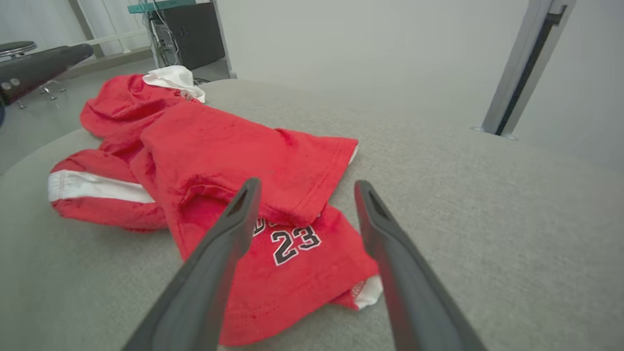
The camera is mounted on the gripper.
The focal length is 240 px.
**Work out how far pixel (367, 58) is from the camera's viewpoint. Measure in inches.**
25.3

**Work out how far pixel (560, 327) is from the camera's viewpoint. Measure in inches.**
5.0

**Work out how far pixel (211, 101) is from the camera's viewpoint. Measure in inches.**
16.9

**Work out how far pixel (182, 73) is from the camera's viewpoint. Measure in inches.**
17.4

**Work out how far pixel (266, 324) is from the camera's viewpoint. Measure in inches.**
4.9

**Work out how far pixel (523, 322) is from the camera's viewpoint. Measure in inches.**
5.2

